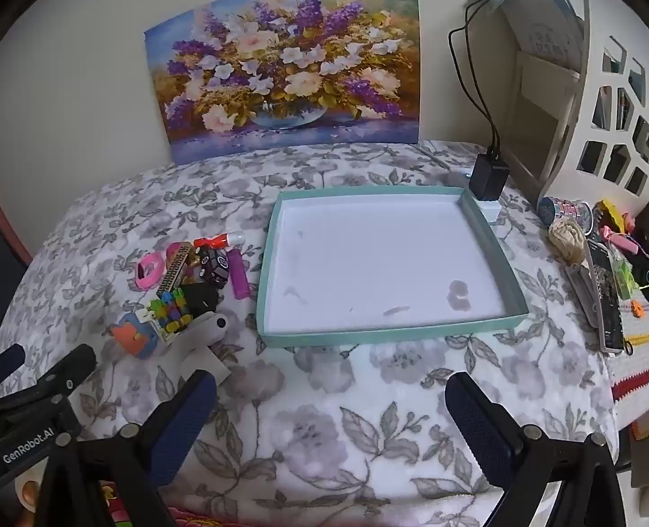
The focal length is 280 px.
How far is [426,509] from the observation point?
14.7cm

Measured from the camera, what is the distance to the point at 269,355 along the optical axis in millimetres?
271

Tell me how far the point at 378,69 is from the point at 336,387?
56.9 centimetres

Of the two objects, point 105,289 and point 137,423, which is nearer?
point 137,423

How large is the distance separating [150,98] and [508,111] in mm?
921

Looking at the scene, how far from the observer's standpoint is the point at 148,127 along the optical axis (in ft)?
1.886

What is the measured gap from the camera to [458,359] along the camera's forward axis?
0.247 metres

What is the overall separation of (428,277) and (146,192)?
631mm

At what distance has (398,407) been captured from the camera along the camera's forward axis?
0.733ft

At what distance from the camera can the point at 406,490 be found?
6.66 inches

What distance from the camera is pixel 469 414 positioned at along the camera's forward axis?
0.251 ft

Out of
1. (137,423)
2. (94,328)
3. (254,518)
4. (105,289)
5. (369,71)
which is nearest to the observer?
(254,518)

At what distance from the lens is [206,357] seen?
9.67 inches

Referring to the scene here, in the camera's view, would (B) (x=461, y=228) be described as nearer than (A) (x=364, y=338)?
No

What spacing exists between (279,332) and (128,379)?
20.7cm

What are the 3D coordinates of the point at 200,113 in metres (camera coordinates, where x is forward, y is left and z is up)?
(0.528, 0.287, 0.356)

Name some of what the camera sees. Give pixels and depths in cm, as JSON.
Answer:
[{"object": "shallow teal-rimmed tray", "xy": [278, 262], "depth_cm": 34.9}]

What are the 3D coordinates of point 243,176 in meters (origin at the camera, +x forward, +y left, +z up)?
(0.510, 0.159, 0.173)
